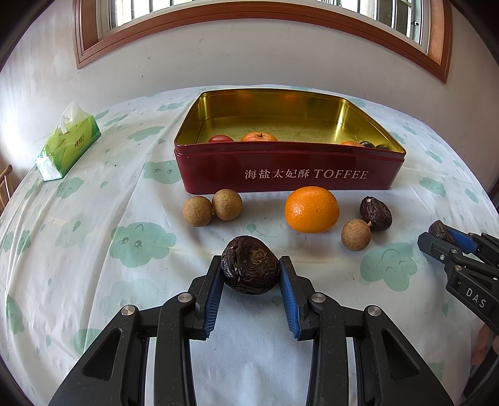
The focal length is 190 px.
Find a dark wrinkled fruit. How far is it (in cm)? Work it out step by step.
Pixel: (250, 267)
Opposite edges: (227, 245), (270, 288)
Apparent span = √((270 − 227)² + (288 − 245)²) = 61 px
Actual span ≈ 3.5 cm
Depth = focal length × actual span / apparent span = 190 × 3.5 / 61 = 10.9 cm
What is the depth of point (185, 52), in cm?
43.5
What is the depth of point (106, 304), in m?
0.101
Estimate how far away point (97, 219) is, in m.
0.151
